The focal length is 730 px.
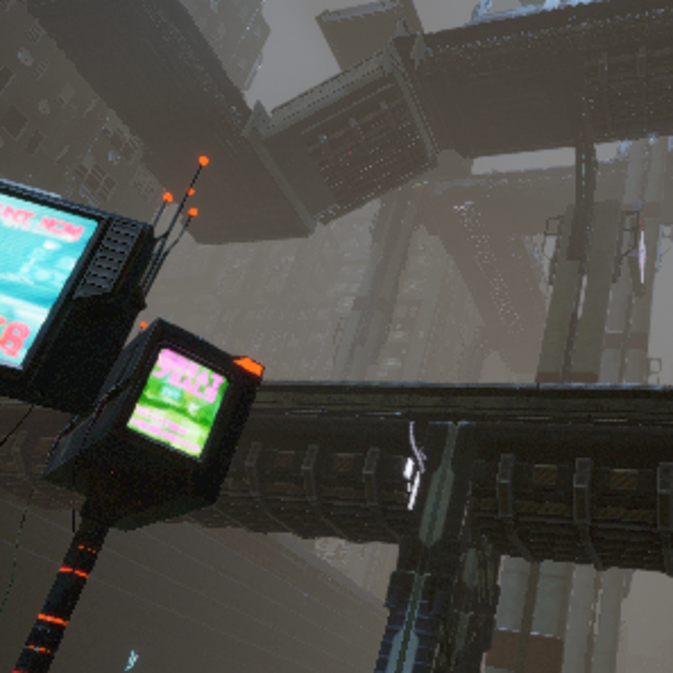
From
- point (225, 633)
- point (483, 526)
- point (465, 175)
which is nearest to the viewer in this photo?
point (483, 526)

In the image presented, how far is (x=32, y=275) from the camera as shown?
5.83 metres

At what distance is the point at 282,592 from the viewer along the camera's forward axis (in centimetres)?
3023

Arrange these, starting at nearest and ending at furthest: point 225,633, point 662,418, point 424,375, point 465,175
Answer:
point 662,418, point 225,633, point 465,175, point 424,375

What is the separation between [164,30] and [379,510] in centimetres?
2050

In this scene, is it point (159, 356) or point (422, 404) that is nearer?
point (159, 356)

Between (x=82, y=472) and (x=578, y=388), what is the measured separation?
7391mm

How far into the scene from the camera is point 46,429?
18.4 metres

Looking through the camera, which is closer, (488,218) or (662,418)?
(662,418)

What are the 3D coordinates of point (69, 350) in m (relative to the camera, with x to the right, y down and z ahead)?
(-1.94, 0.14, 5.82)

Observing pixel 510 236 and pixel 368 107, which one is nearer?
pixel 368 107

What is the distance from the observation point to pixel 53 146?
3557 centimetres

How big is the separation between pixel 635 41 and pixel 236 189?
16968 millimetres

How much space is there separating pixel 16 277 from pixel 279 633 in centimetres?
2742

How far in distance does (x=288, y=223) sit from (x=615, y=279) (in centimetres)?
1420

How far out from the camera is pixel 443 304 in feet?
233

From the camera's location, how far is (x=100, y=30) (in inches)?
1100

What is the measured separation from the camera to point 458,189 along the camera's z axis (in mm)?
49931

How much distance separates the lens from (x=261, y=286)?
82131 mm

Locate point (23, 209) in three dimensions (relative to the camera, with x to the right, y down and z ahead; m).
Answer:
(-2.32, -0.92, 6.12)

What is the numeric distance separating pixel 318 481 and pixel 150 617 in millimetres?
13166

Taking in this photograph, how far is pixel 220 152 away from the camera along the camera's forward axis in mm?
31272

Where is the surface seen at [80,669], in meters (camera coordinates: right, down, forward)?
(-7.42, 9.97, 22.03)
